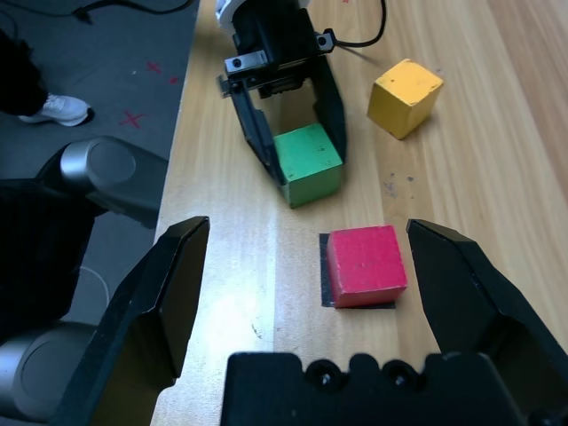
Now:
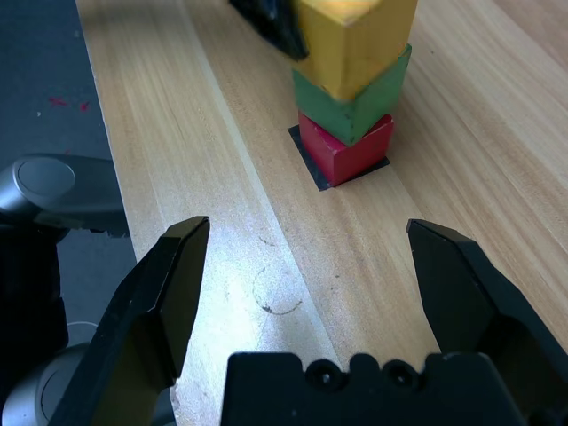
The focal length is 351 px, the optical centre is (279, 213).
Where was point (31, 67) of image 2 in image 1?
[147, 29]
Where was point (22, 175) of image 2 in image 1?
[93, 154]
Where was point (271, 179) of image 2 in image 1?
[286, 277]
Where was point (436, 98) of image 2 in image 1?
hidden
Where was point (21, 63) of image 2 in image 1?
[141, 23]
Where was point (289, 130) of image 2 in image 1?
[323, 236]
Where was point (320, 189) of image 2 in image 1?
[325, 307]
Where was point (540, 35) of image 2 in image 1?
out of view
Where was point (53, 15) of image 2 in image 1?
out of view
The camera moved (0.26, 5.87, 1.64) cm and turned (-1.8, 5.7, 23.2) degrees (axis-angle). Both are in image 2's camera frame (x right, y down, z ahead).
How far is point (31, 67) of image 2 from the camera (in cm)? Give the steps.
Same point in image 1: (147, 29)
Lens distortion: small
With the camera's turn undone = (147, 29) rotated by (1.8, -5.7, -23.2) degrees = (34, 84)
Parallax in y = 84 - 67 = 17 px
Pixels from centre = 84 - 213 = -129 px
Depth = (focal length * move down - pixels from centre * move ahead) / parallax = (351 * 5.87 - (-129) * 1.64) / 17 = (2060.37 - (-211.56)) / 17 = 2271.93 / 17 = 133.6 cm
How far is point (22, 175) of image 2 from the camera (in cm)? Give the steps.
Same point in image 1: (93, 154)
Lens distortion: small
With the camera's turn undone = (93, 154) rotated by (1.8, -5.7, -23.2) degrees = (35, 229)
Parallax in y = 229 - 175 = 54 px
Pixels from centre = 229 - 213 = 16 px
Depth = (focal length * move down - pixels from centre * move ahead) / parallax = (351 * 5.87 - 16 * 1.64) / 54 = (2060.37 - 26.24) / 54 = 2034.13 / 54 = 37.7 cm
